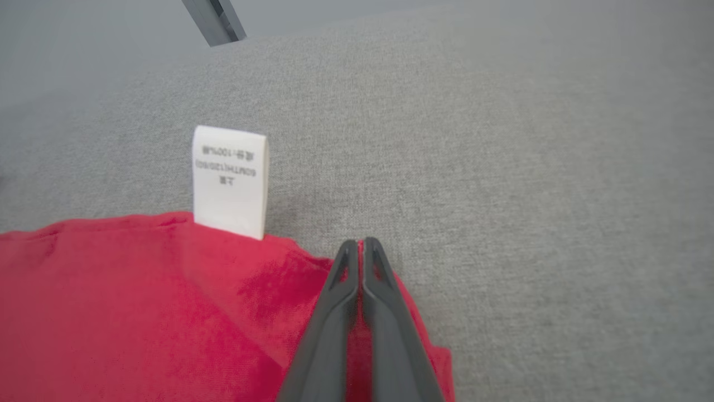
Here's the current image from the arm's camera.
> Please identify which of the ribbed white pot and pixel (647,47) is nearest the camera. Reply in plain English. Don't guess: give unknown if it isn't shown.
unknown
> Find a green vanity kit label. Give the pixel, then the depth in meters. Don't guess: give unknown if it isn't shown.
unknown
